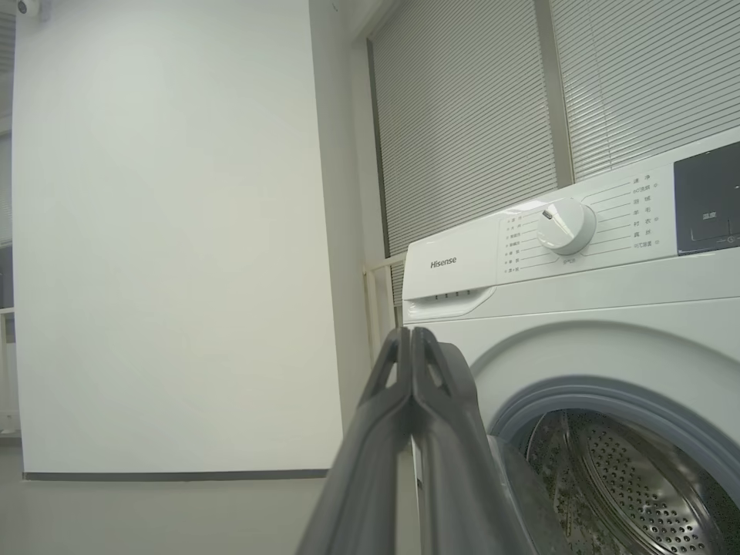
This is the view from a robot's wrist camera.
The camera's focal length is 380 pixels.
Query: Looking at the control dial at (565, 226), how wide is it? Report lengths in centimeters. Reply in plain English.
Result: Width-wise, the control dial at (565, 226) comes in at 4.6 centimeters.
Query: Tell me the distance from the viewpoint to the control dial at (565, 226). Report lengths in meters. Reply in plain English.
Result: The distance between the lens and the control dial at (565, 226) is 0.376 meters.
